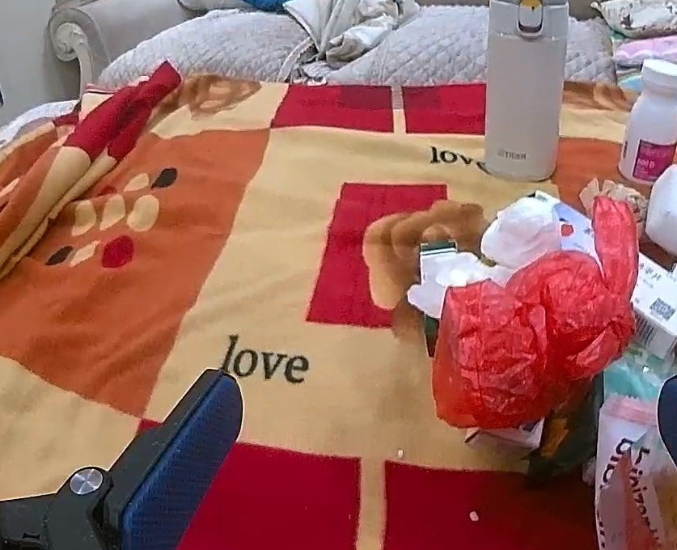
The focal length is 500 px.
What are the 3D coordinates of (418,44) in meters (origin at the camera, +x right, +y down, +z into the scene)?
(0.167, -0.530, 1.049)

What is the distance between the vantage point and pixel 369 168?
425mm

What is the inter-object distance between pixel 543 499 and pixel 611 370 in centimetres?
6.9

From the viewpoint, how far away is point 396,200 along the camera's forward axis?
15.11 inches

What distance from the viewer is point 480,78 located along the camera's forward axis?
97.2 cm

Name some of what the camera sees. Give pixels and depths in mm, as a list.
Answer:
- pink wrapper (628, 499): 142 mm
- crumpled red plastic bag (531, 337): 180 mm
- white pill bottle (652, 123): 334 mm
- beige thermos (526, 78): 333 mm

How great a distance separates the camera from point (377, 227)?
1.159 feet

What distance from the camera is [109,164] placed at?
1.563 feet

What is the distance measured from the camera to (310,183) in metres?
0.412

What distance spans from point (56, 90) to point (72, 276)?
147.9 centimetres

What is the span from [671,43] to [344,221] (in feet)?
3.099

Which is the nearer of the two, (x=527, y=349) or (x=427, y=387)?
(x=527, y=349)

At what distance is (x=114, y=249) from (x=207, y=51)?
104.2 cm

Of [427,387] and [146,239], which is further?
[146,239]

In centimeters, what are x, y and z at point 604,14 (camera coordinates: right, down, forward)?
(72.1, -74.4, 112.0)

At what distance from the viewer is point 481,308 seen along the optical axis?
191mm

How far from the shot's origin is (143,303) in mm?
327

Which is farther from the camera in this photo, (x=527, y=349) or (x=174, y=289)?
(x=174, y=289)
